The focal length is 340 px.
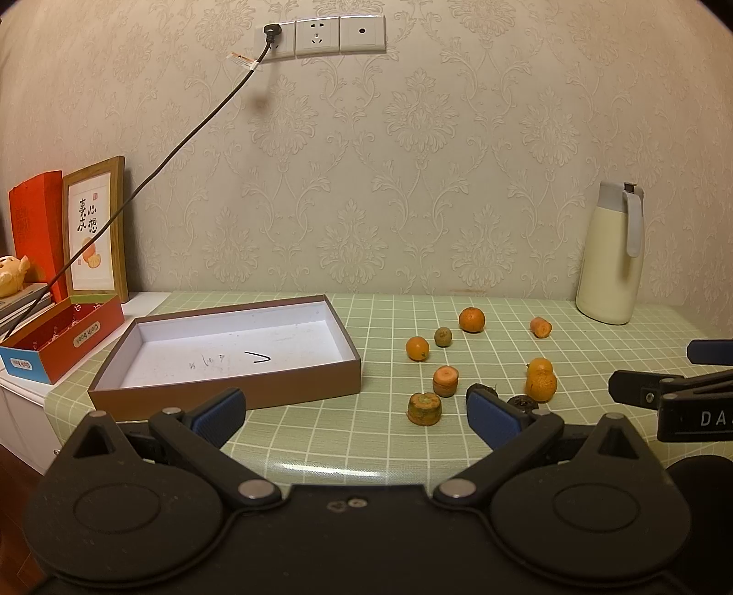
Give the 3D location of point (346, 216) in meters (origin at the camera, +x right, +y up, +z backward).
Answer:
(-0.028, 0.184, -0.650)

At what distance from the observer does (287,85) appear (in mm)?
551

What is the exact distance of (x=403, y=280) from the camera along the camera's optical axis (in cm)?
69.1

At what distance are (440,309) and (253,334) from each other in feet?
1.08

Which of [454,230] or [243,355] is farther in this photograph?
[454,230]

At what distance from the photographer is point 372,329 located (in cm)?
54.2

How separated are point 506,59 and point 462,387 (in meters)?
0.62

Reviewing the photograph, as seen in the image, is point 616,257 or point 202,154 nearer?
point 616,257

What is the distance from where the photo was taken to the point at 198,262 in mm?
710

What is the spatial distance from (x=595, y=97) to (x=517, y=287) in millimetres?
474

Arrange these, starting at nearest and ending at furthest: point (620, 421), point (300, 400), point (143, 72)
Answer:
point (620, 421) < point (300, 400) < point (143, 72)

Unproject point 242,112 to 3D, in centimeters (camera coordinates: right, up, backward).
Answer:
(-23.9, 40.1, -57.6)

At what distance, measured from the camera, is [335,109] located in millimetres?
567

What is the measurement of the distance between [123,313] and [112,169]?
1.140 feet

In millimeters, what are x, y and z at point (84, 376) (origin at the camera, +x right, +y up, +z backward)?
(-424, -102, -388)

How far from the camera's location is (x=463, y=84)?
1.719ft

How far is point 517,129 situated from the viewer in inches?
21.54

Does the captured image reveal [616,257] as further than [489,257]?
No

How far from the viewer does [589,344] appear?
0.47 metres

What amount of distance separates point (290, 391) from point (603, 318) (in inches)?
22.86

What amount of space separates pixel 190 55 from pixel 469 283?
79.8cm

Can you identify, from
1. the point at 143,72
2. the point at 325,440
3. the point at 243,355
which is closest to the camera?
the point at 325,440

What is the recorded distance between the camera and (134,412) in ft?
1.04
